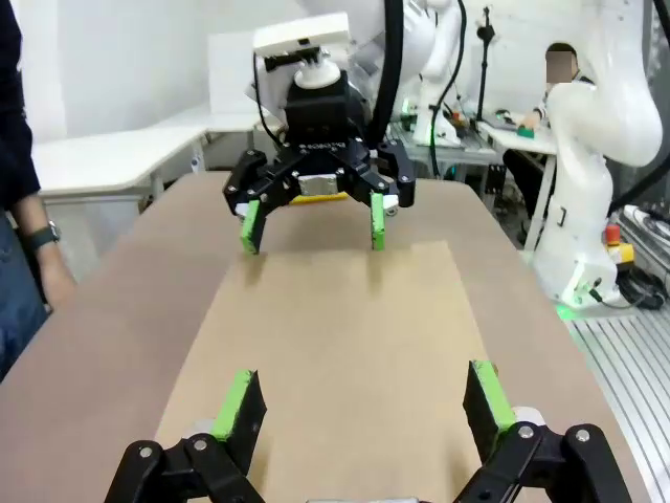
Of the two, the point at x=545, y=253 and the point at x=202, y=106, which is closest to the camera?
The point at x=545, y=253.
Of the two, the point at x=245, y=102 and the point at x=397, y=262, which is closest to the camera?
The point at x=397, y=262.
Of the two, the point at x=137, y=260 and the point at x=185, y=129, which is closest to the camera?
The point at x=137, y=260.
Tell me how far it is between the point at x=245, y=102 and the point at x=137, y=260. Roughly is fine. Don't use digits.
One hundred fifty-four centimetres.
How far is the point at x=40, y=411 from me, looking through this camera? Roughly is fine. Don't use digits.
Twenty-four centimetres.
Compute the norm of the vector from the point at x=202, y=106 to the point at x=397, y=262. Roughly is fine. Don't use digits.
Two hundred twenty-one centimetres.
